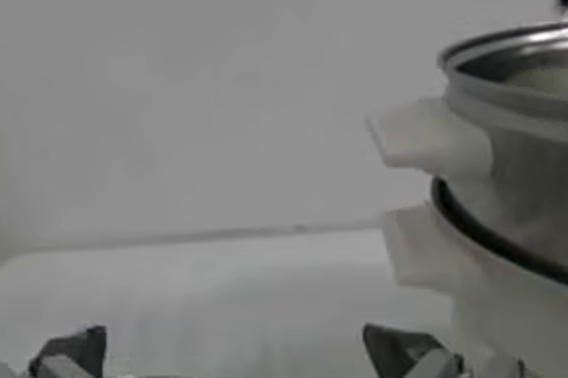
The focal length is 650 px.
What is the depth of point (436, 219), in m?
0.330
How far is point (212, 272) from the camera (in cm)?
64.1
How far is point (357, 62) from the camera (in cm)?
65.5
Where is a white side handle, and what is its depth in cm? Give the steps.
Pixel: (426, 140)
Endpoints: (373, 138), (488, 138)
Span in pixels = 488 − 373 = 115 px
Real span ≈ 5.3 cm
Depth = focal length × real span / span in pixels = 650 × 5.3 / 115 = 30.0 cm
